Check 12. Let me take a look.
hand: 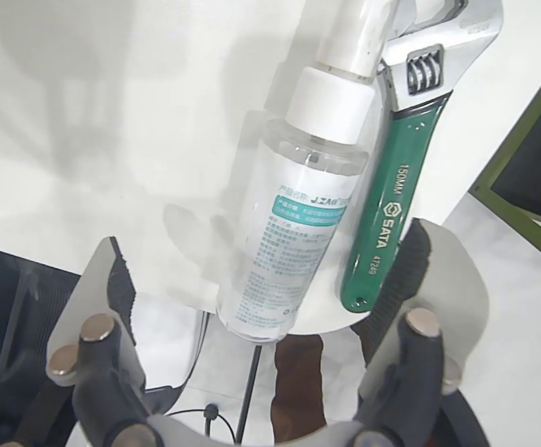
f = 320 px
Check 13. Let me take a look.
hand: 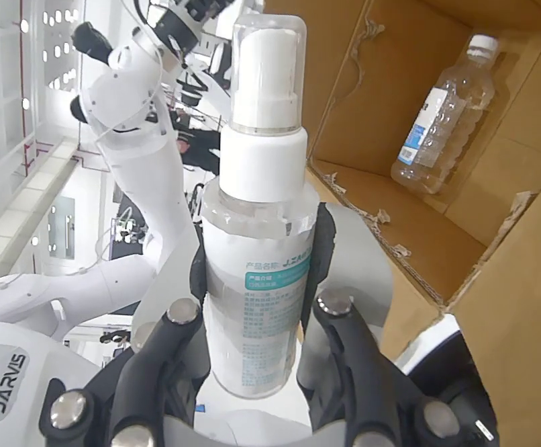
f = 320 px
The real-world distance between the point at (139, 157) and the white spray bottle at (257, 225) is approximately 42.3 centimetres.
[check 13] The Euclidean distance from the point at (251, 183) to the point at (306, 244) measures 2.7 centimetres.
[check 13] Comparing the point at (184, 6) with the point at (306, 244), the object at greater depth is the point at (184, 6).
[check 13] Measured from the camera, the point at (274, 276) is 10.3 centimetres away.
